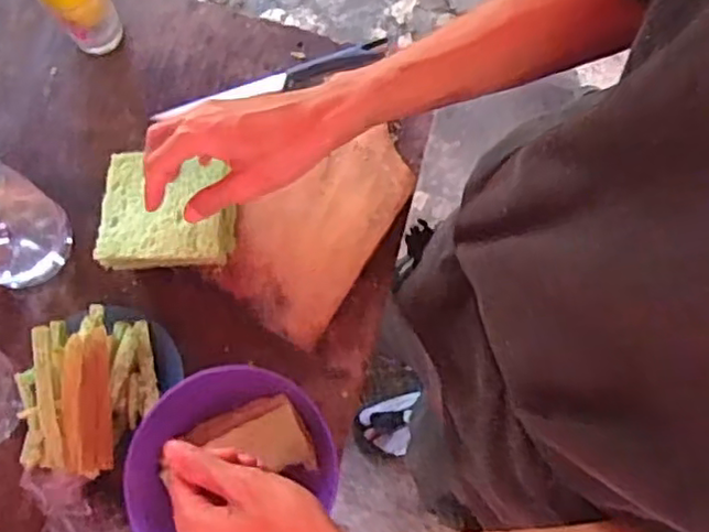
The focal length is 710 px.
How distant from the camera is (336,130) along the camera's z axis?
0.478 m

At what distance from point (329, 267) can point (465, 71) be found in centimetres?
22.5

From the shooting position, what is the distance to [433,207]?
1.522 metres

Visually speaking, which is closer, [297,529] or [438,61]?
[297,529]

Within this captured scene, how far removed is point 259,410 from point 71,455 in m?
0.145

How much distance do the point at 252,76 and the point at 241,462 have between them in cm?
38.4

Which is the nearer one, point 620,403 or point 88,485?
point 620,403

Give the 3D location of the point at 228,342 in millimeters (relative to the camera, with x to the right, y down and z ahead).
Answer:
(-109, 65, 611)

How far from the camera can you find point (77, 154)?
2.147 feet

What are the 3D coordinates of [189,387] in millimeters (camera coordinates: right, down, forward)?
(-124, 91, 533)

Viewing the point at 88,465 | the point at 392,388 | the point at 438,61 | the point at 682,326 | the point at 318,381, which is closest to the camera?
the point at 682,326

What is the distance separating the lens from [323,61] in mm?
669

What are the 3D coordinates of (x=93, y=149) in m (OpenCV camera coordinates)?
(-0.244, -0.109, 0.654)

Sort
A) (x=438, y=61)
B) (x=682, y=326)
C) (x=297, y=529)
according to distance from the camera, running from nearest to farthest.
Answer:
(x=682, y=326)
(x=297, y=529)
(x=438, y=61)

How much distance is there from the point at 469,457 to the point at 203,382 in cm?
20.4

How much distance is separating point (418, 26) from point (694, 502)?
148.7cm

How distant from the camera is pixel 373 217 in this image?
63.1cm

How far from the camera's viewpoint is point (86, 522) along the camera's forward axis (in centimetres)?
53.4

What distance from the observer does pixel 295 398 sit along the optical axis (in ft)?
1.852

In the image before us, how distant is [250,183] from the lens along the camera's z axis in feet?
1.604

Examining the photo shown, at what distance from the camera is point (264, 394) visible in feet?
1.843

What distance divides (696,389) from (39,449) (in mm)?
470
